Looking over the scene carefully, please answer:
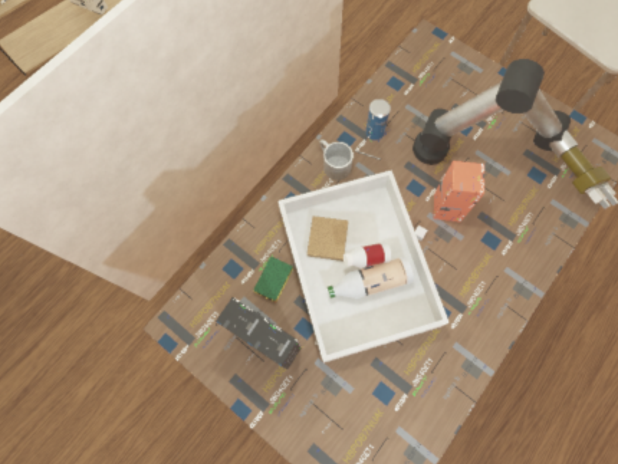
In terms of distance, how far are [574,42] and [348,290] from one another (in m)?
1.384

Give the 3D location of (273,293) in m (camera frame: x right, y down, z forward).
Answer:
(-0.084, 0.150, 1.184)

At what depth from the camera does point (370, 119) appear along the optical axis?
1247 mm

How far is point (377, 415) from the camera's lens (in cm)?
112.0

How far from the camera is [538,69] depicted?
0.923 m

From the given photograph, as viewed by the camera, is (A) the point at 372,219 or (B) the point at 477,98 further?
(A) the point at 372,219

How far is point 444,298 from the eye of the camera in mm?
1196

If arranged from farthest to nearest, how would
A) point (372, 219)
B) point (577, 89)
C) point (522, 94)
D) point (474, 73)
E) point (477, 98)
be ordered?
point (577, 89)
point (474, 73)
point (372, 219)
point (477, 98)
point (522, 94)

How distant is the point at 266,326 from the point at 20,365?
4.614 ft

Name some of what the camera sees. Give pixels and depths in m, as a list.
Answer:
- sponge [273, 279]: 1.194 m
- mug [337, 158]: 1.314 m
- box [459, 191]: 1.073 m

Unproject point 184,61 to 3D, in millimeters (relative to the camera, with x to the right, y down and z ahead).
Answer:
(-308, -426, 1185)

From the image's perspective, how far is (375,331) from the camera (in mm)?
1173

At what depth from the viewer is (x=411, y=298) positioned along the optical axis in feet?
3.920

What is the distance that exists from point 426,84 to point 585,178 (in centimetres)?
50.6

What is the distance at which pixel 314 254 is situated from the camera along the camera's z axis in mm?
1213

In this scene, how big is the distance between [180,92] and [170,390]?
1.150 metres

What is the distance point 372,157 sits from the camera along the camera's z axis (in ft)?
4.310

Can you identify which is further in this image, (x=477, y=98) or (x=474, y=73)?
(x=474, y=73)
